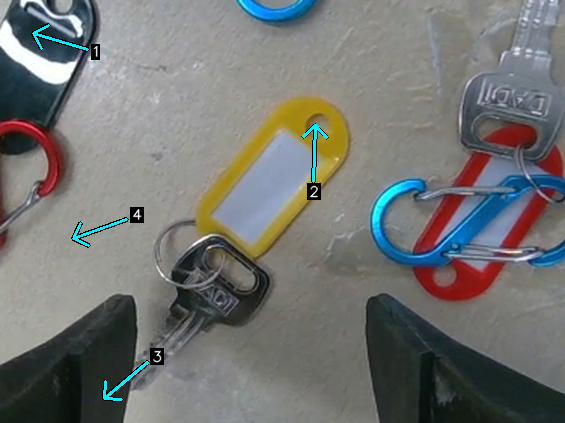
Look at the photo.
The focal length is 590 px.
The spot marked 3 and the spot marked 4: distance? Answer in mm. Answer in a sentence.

Between the spot marked 3 and the spot marked 4, the distance is 61 millimeters.

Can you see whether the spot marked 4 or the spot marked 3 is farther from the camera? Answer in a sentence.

Ranking the spot marked 4 and the spot marked 3 by depth, the farther comes out as the spot marked 4.

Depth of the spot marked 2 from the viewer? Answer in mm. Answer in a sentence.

From the look of it, the spot marked 2 is 154 millimeters from the camera.

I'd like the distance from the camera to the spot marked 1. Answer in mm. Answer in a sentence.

From where the picture was taken, the spot marked 1 is about 151 millimeters away.

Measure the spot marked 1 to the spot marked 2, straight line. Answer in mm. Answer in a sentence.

Between the spot marked 1 and the spot marked 2, the distance is 76 millimeters.

